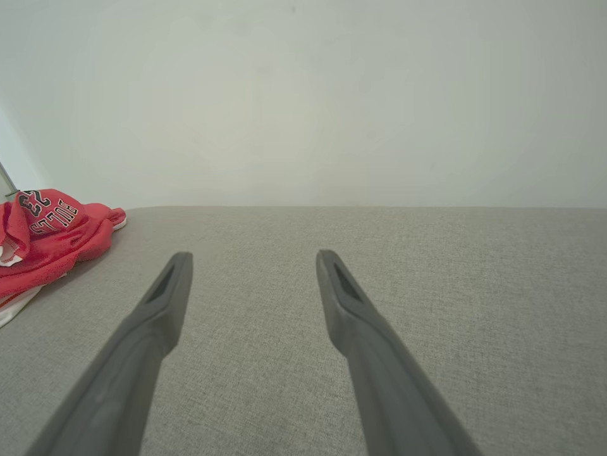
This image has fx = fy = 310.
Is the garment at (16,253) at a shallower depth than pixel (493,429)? Nope.
